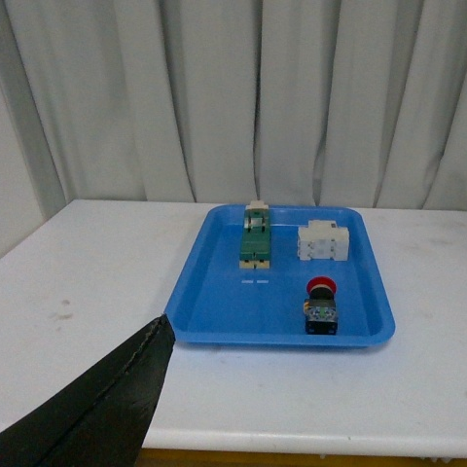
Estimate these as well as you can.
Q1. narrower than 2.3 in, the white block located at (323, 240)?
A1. No

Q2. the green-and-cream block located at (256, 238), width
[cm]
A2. 4.5

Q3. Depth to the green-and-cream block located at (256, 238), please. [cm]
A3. 58.4

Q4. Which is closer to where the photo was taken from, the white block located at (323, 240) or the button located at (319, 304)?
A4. button

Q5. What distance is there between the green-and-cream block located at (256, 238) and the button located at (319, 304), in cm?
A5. 17.2

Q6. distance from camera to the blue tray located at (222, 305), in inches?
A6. 19.7

